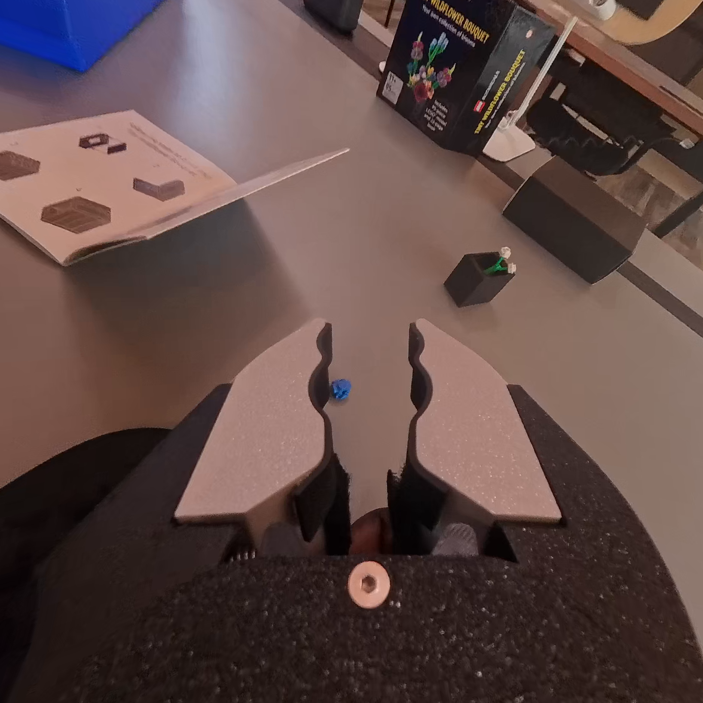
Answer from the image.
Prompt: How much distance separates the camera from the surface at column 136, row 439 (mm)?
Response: 137 mm

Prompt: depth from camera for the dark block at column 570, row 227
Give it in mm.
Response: 322 mm

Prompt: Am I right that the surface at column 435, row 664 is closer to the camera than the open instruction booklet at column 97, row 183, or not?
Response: Yes

